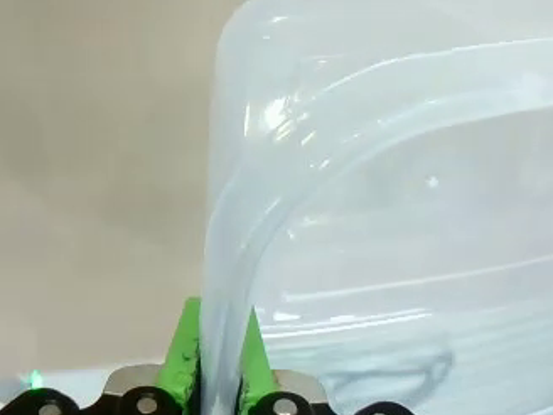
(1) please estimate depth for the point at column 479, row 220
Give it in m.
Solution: Around 0.276 meters
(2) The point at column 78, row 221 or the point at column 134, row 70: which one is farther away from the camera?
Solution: The point at column 78, row 221
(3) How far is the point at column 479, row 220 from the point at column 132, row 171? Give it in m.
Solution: Around 0.159 meters
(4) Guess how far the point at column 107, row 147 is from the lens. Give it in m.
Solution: Around 0.233 meters
